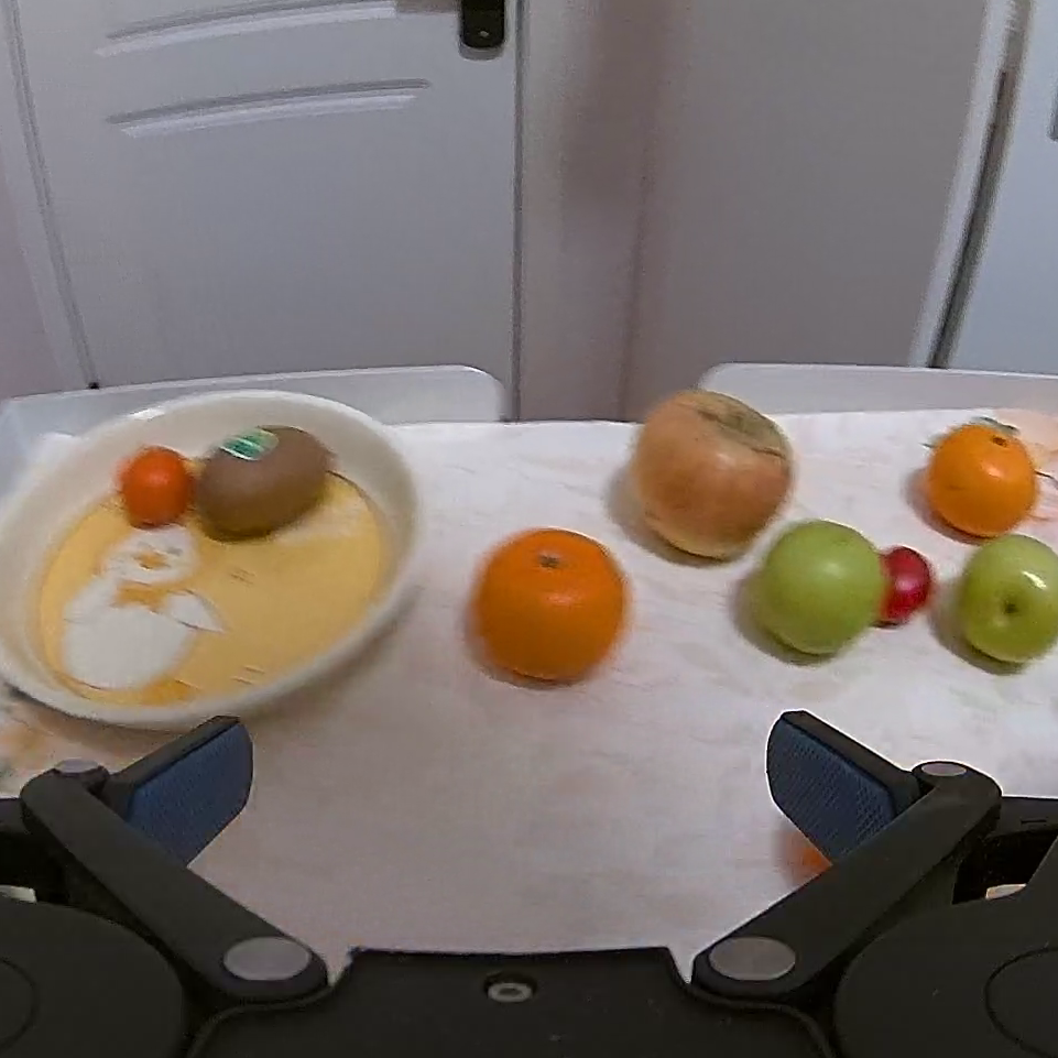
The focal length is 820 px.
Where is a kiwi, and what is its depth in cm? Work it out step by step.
Position in the image: (261, 481)
Opposite edges: (198, 512), (325, 448)
Apparent size = sqrt((325 - 198)**2 + (512 - 448)**2) = 142 px
True size ~ 6.3 cm
Depth = focal length * true size / apparent size = 820 * 6.3 / 142 = 36.4 cm
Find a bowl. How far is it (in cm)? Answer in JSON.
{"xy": [60, 491], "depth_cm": 34.9}
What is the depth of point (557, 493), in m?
0.389
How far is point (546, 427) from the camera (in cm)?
42.5
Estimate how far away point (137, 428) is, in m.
0.377
